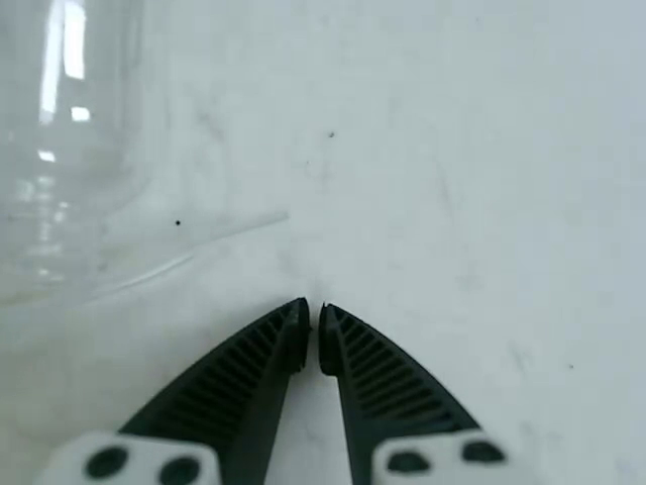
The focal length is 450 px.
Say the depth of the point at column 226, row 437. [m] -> 0.084
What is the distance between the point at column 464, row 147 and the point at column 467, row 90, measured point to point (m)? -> 0.024
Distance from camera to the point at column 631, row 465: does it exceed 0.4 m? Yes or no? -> no
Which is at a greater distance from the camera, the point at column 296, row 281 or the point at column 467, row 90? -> point at column 467, row 90
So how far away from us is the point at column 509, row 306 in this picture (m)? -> 0.176
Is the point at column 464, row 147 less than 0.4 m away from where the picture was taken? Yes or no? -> yes
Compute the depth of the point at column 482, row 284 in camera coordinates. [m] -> 0.174
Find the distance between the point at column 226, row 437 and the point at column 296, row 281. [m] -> 0.075
